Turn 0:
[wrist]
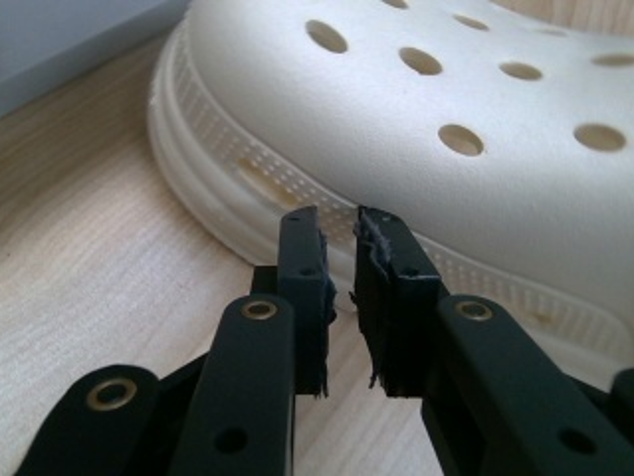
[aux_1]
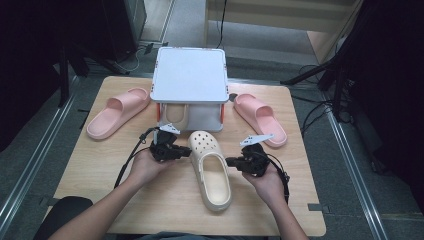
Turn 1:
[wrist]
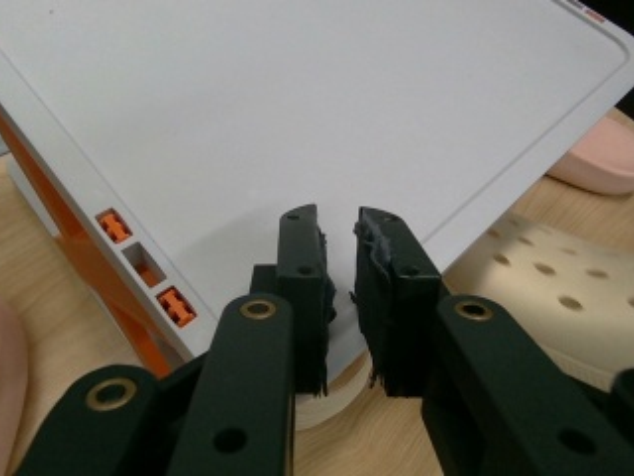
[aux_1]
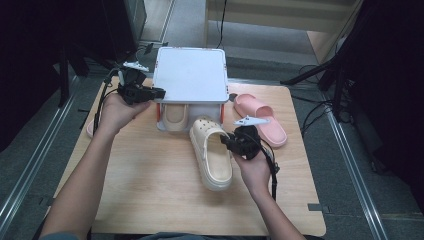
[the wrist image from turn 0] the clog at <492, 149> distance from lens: 10 cm
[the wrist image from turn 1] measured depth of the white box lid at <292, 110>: 13 cm
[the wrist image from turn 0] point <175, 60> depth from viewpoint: 12 cm
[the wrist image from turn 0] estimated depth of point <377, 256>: 9 cm
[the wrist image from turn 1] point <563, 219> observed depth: 39 cm
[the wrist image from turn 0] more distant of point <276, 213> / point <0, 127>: point <0, 127>
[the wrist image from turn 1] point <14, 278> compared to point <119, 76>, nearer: point <119, 76>
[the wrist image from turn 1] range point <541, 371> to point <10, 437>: 25 cm
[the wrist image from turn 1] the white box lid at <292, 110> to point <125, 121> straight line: 5 cm
